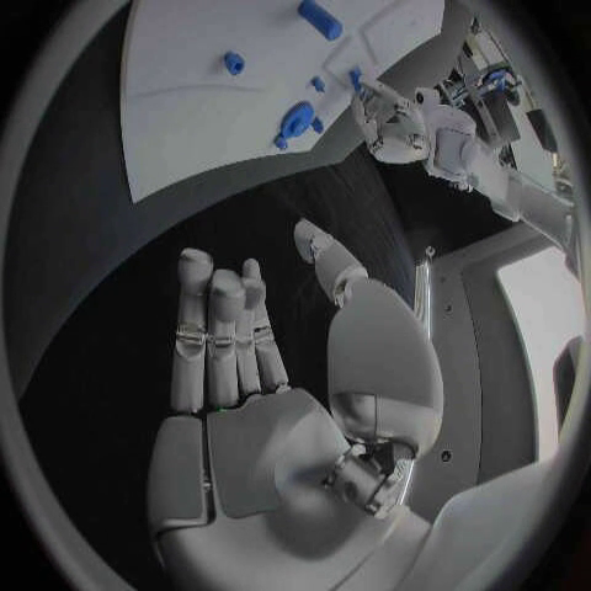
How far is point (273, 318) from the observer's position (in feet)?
2.096

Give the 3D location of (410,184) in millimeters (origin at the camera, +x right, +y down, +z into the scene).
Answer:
(1892, -1405, 2008)

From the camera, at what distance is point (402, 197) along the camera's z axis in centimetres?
220.6

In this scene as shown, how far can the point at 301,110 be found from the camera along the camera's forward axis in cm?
18.5

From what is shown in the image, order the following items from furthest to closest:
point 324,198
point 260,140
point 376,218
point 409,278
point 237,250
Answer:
point 409,278 → point 376,218 → point 324,198 → point 237,250 → point 260,140

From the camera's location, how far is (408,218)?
230.3 centimetres

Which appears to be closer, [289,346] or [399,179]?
[289,346]

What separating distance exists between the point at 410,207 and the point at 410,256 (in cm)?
66.5

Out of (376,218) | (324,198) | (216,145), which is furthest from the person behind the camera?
(376,218)

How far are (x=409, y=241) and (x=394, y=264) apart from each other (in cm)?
126.0

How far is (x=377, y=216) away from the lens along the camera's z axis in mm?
1598

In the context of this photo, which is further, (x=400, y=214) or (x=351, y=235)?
(x=400, y=214)

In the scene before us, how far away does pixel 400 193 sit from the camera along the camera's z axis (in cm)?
218.3

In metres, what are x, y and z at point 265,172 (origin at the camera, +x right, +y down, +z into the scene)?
(-0.059, -0.222, 0.336)

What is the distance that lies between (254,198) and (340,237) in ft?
2.026

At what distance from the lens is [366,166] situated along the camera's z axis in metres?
1.763

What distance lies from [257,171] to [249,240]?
13.89 inches

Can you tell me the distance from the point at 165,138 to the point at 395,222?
269.1 cm

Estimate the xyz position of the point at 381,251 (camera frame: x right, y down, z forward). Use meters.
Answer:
(0.880, -0.336, 1.468)

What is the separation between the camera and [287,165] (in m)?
0.380

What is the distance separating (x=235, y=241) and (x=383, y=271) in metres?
1.366

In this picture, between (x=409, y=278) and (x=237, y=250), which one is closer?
(x=237, y=250)

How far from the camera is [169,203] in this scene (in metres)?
0.187
